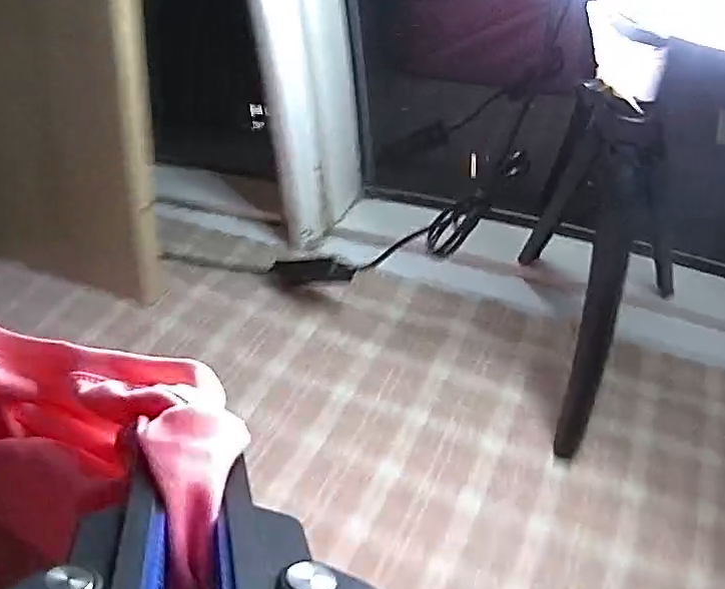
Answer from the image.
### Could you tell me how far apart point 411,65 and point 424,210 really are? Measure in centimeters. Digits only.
10.9

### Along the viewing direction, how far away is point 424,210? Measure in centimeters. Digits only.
46.4

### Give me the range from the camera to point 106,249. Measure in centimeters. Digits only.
40.7

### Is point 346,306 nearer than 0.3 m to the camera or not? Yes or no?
No.

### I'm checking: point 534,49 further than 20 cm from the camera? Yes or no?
Yes.

